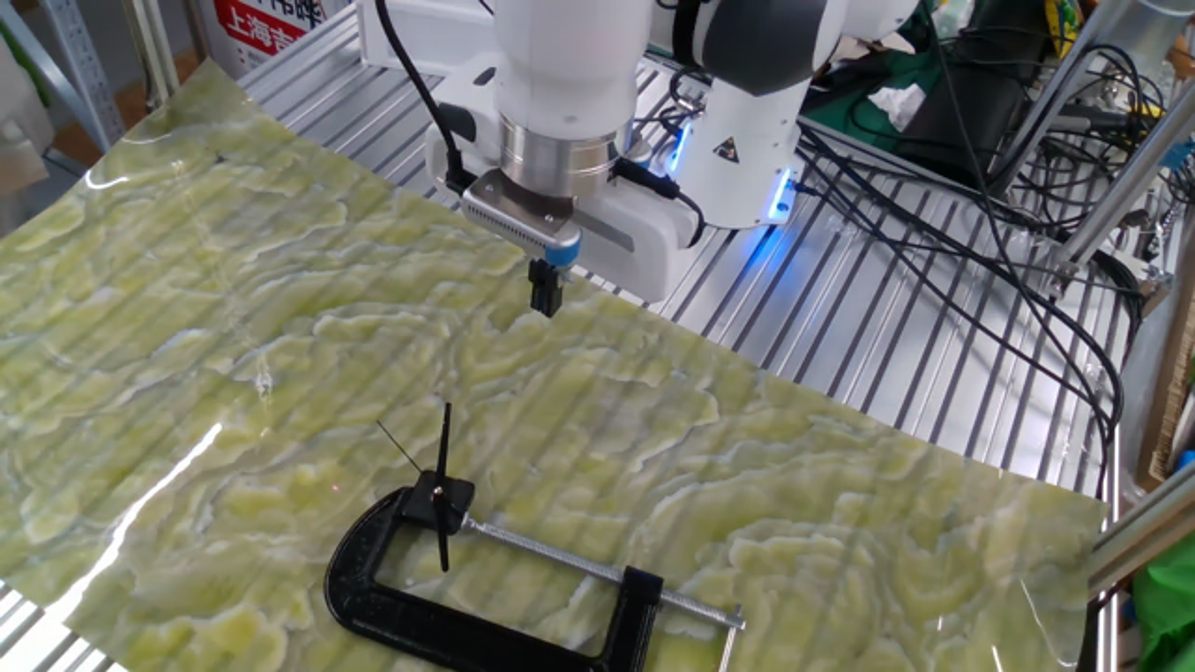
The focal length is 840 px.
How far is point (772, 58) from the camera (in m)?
0.47
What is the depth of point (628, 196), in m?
0.54
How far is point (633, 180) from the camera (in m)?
0.53
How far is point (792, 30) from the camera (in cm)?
46.3
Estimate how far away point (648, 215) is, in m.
0.54
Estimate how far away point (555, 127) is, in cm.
48.3
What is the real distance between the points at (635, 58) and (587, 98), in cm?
3.4
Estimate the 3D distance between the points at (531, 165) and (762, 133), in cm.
57.8
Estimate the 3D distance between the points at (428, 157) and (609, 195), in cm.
14.2
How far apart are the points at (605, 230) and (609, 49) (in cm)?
13.9
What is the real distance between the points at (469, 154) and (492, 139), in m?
0.04
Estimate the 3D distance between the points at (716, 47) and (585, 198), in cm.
12.3
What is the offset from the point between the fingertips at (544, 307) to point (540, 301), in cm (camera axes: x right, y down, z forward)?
-0.2, -0.4, -1.9
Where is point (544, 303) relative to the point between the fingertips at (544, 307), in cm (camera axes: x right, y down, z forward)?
0.1, -0.2, -2.0
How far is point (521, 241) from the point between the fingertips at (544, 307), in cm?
7.8
